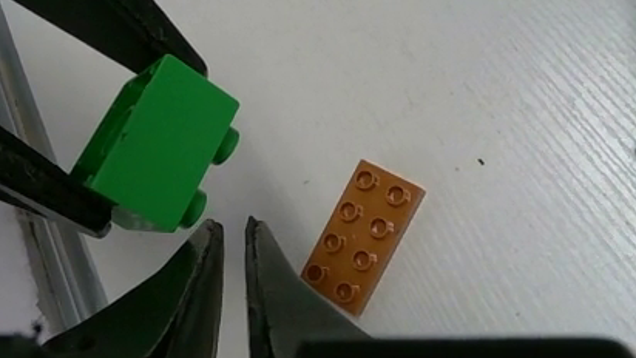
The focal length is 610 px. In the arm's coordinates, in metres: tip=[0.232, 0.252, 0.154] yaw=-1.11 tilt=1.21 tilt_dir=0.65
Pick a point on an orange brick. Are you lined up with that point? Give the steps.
Orange brick: at (365, 235)
Spot straight below the gripper: (234, 235)
Gap right in the image: about -0.006 m (measured in the arm's xy plane; from this camera angle, the point appears right of the landing spot)
Gap up in the image: about 0.021 m
Image right, in the arm's axes = (cos(yaw), sin(yaw)) = (cos(-1.11), sin(-1.11)) = (0.445, -0.896)
Image up, in the arm's axes = (-sin(yaw), cos(yaw)) = (0.896, 0.445)
Move = gap right * image right + gap up * image up = -0.006 * (0.445, -0.896) + 0.021 * (0.896, 0.445) = (0.016, 0.015) m
Target = tip + move = (0.232, 0.252) + (0.016, 0.015) = (0.248, 0.267) m
Length of the move = sqrt(0.016^2 + 0.015^2) = 0.022 m
Lined up (within 0.02 m)? 0.022 >= 0.02, so no
